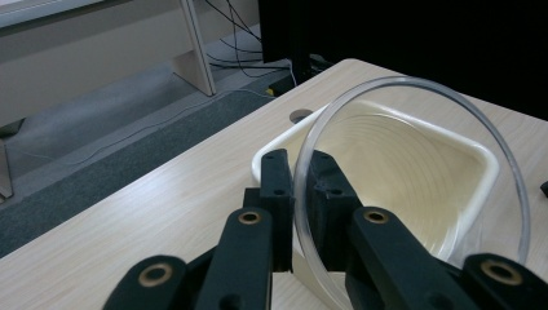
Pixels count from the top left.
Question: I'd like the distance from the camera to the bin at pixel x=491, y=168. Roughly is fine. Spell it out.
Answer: twenty-one centimetres

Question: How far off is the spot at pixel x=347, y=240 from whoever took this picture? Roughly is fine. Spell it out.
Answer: eight centimetres

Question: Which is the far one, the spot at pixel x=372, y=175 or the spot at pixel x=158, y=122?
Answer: the spot at pixel x=158, y=122

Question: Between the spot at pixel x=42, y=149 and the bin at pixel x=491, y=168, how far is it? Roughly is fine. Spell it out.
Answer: two hundred twelve centimetres

